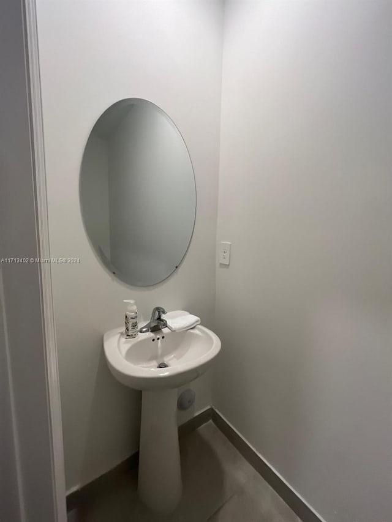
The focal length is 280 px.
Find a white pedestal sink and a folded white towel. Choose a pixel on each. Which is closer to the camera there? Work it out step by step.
White pedestal sink: pixel (160, 400), depth ≈ 117.8 cm
Folded white towel: pixel (180, 320), depth ≈ 130.8 cm
Depths: 117.8 < 130.8
Closer: white pedestal sink
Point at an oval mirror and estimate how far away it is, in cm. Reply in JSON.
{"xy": [138, 191], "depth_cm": 126.9}
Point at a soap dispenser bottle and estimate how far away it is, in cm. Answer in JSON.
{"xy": [131, 319], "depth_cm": 118.6}
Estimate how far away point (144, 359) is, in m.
1.246
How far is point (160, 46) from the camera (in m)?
1.197
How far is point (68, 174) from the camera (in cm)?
106.2
